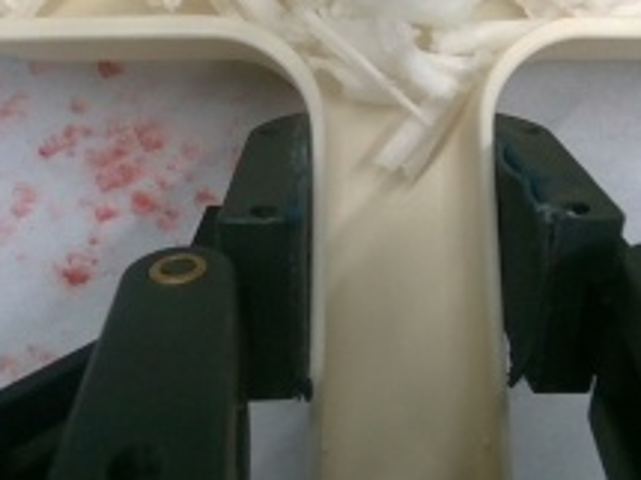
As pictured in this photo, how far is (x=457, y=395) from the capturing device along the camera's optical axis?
93 millimetres

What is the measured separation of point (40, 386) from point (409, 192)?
0.056 metres

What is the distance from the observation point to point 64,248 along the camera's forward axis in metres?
0.114

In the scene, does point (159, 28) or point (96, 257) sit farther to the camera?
point (96, 257)

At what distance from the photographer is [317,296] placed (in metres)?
0.086

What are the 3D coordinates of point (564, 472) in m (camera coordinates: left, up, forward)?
(-0.043, -0.040, 0.111)

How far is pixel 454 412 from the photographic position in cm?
9.3

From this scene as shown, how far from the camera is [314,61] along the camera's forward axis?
0.096 meters

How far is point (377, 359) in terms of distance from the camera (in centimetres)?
9.5

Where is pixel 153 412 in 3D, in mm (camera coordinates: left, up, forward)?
(13, -13, 52)

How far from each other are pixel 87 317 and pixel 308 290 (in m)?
0.052

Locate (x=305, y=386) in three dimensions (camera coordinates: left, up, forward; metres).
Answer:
(0.002, -0.018, 0.080)

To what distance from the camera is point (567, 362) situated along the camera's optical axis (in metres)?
0.075

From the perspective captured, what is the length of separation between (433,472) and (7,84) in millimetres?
95

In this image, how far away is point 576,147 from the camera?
0.111 meters

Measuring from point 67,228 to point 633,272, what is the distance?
0.090 m

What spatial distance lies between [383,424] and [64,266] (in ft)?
0.199

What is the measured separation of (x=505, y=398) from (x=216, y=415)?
4.8 centimetres

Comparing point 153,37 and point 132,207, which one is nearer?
point 153,37

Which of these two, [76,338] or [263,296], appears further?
[76,338]

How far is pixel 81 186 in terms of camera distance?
11.4 centimetres
